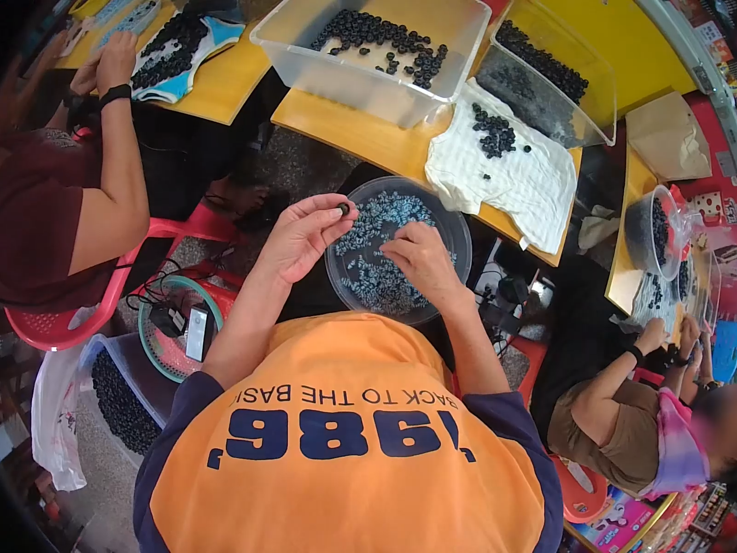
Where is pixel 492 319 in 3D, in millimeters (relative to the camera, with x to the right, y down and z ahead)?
(367, 128, 782)

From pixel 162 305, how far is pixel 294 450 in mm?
553

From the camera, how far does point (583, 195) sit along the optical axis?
1.05 metres

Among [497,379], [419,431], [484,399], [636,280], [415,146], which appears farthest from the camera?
[636,280]

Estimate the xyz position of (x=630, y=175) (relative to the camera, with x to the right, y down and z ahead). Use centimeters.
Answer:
(68.1, -27.0, 47.0)

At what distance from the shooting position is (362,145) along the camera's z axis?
424 mm

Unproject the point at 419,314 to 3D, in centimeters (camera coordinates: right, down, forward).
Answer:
(8.6, 6.4, 47.1)

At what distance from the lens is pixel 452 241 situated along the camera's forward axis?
1.582ft

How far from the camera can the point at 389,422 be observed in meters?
0.23

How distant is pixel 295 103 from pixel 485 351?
1.649 feet

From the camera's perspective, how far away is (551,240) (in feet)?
1.54

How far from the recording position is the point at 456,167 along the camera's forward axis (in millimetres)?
438

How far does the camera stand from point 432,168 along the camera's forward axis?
16.83 inches

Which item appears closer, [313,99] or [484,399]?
[484,399]

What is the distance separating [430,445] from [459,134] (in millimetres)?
468

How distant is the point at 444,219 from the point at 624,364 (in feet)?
1.82

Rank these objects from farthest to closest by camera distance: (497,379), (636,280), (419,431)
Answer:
1. (636,280)
2. (497,379)
3. (419,431)

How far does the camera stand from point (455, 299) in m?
0.38

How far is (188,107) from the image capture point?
337 millimetres

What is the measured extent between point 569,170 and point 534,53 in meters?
0.32

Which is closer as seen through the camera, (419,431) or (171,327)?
(419,431)

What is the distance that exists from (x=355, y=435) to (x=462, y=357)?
9.42 inches

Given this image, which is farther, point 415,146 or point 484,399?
point 415,146
